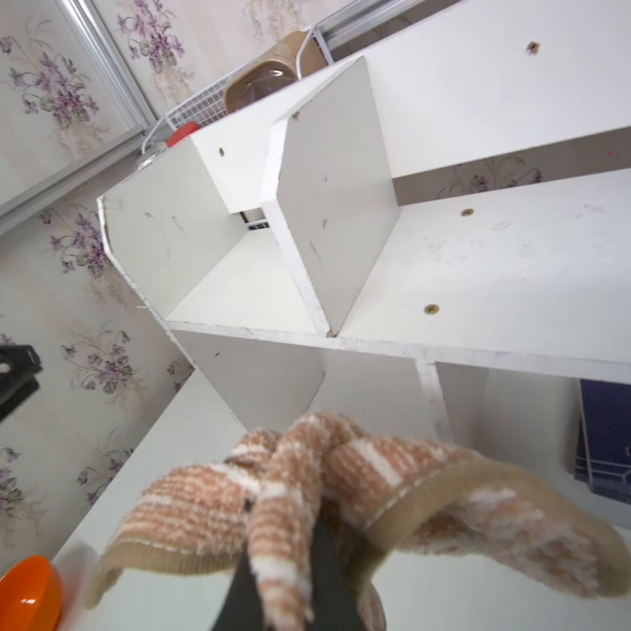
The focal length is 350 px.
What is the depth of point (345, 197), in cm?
21.9
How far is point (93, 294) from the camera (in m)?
0.617
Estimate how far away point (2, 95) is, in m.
0.532
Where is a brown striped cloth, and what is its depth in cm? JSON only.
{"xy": [398, 494], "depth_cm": 7.8}
